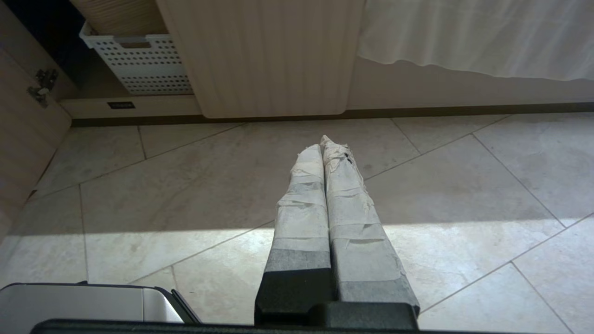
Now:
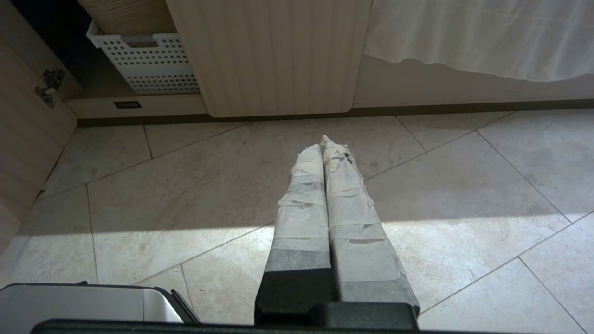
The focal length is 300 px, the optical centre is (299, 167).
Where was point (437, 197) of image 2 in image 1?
[431, 201]
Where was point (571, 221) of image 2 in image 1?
[565, 226]
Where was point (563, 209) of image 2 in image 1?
[557, 214]
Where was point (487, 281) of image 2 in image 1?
[479, 286]
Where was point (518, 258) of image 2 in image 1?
[510, 262]
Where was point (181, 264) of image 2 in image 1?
[172, 266]
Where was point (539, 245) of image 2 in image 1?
[532, 250]
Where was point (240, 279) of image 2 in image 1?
[230, 281]
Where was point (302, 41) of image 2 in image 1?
[294, 42]
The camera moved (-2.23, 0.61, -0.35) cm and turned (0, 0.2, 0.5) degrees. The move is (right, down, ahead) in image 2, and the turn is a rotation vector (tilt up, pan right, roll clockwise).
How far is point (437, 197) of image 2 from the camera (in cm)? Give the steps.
In image 1: (431, 201)
Lens distortion: small
With the camera's turn undone = (431, 201) rotated by (0, -0.2, -0.5) degrees = (430, 200)
Disparity in x = 430 - 437 = -7 px, too small to triangulate
Depth ≈ 79.7 cm
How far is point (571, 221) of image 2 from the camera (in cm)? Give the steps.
In image 1: (565, 226)
Lens distortion: small
With the camera's turn undone = (565, 226) rotated by (0, -0.2, -0.5) degrees = (564, 224)
Disparity in x = 564 - 571 = -7 px, too small to triangulate
Depth ≈ 75.9 cm
